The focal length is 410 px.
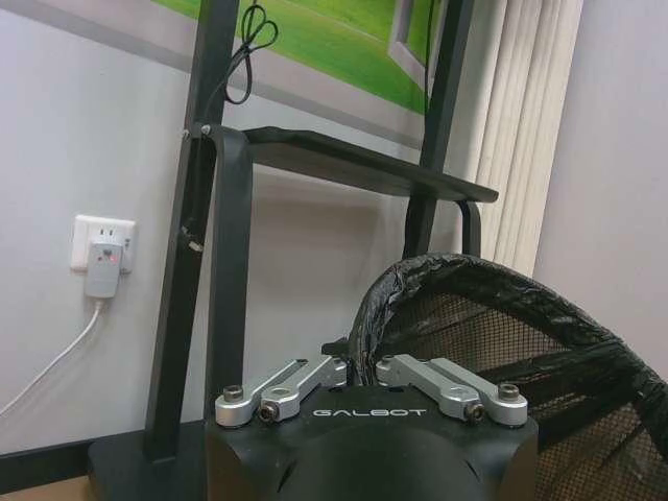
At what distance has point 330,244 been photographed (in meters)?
0.908

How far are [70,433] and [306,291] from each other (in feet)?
1.586

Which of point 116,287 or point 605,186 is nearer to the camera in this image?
point 116,287

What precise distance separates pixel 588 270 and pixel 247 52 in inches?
39.67

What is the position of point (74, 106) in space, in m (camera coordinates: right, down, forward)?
(-0.380, -0.217, 0.590)

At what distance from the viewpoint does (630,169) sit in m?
1.029

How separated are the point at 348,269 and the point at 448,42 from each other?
1.769 ft

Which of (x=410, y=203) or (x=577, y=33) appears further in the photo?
(x=577, y=33)

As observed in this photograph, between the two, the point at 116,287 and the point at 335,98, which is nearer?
the point at 116,287

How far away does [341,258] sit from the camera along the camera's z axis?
0.935 meters

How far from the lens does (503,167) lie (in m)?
0.998

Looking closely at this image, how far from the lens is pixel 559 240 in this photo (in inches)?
45.12

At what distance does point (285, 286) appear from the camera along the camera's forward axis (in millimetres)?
857

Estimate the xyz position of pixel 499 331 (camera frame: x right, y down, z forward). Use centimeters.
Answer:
(11.7, 5.4, 29.5)

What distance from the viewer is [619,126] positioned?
105.1cm

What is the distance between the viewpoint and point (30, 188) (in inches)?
22.70

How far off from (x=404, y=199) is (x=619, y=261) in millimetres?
571
